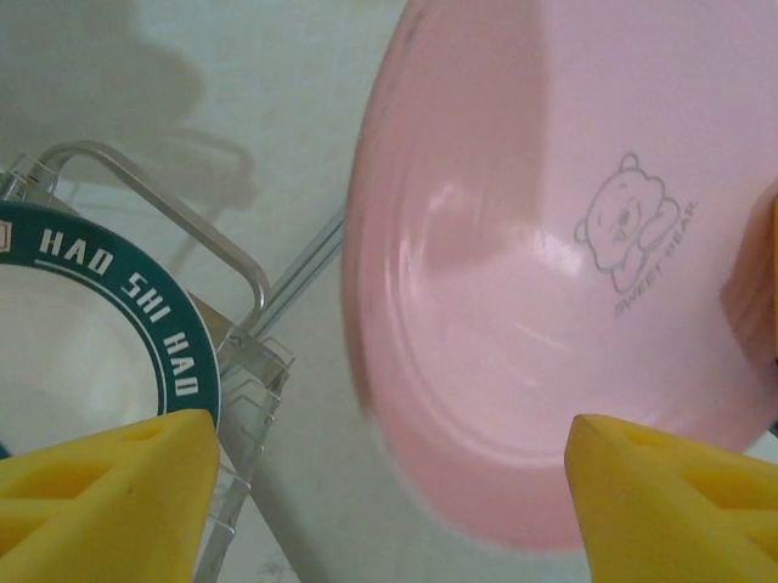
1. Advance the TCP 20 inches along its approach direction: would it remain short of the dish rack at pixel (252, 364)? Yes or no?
No.
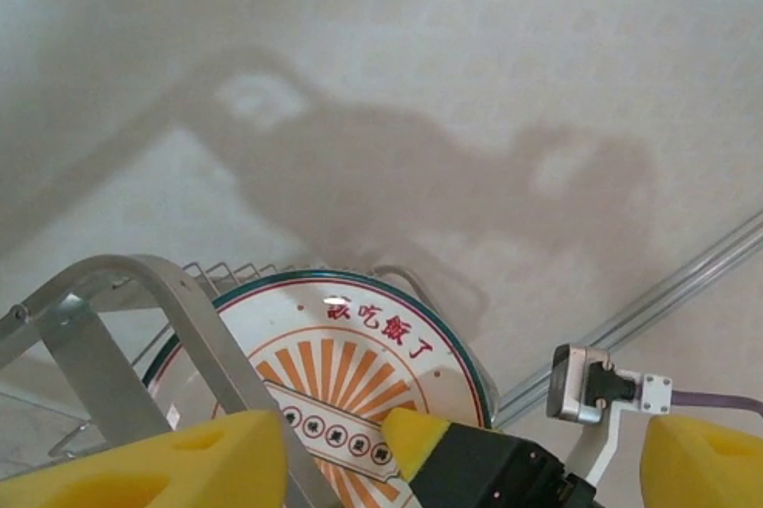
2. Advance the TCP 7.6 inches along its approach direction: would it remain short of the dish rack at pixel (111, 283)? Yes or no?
No.
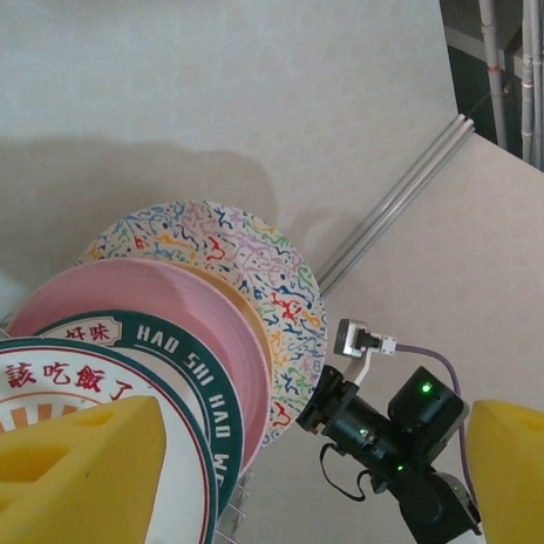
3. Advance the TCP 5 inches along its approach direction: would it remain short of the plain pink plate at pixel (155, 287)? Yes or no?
Yes.
